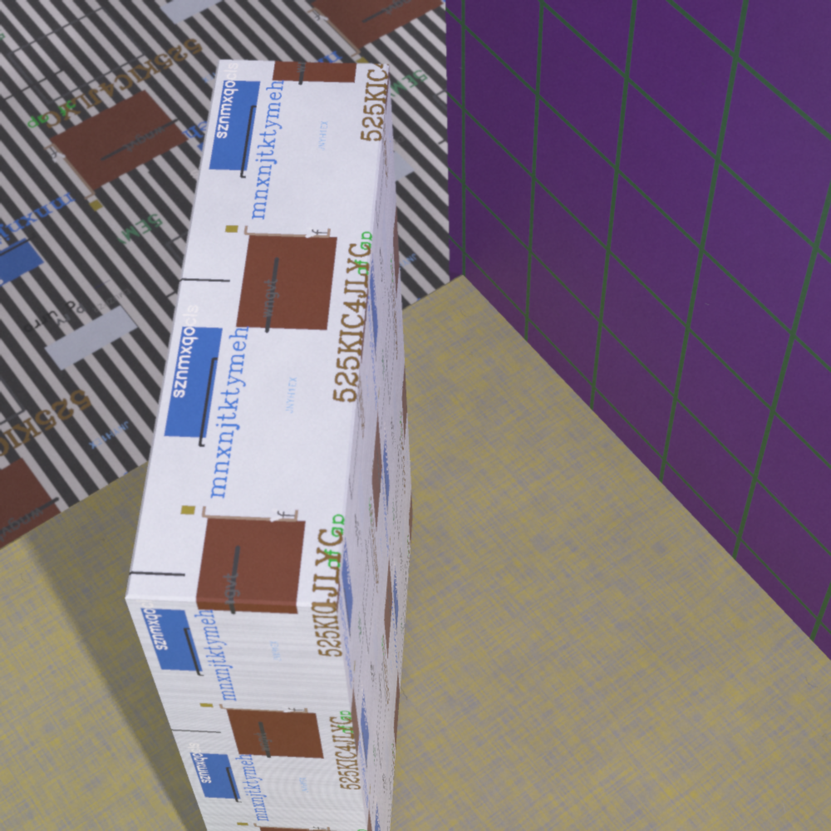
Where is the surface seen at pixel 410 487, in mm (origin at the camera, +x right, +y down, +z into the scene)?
(-2, 32, 779)

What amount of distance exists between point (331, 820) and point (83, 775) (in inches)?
7.55

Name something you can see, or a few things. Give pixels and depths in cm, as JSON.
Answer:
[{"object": "box", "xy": [283, 459], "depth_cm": 48.2}]

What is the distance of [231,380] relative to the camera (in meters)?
0.498

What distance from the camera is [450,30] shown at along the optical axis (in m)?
0.756

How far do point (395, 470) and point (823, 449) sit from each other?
166mm

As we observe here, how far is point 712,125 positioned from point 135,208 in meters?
1.501

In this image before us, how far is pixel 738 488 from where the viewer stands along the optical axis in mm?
753

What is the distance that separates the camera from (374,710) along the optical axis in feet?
2.003

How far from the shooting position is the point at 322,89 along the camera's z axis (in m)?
0.560

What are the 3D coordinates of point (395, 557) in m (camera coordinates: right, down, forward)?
(-0.008, 0.057, 0.698)

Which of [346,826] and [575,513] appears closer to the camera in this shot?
[346,826]

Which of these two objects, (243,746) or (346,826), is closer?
(243,746)

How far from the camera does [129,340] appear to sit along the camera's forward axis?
1944 millimetres

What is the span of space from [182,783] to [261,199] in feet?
1.012

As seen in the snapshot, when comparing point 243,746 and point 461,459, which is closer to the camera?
point 243,746

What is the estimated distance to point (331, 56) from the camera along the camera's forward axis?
2.181 metres

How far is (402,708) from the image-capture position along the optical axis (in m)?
0.757
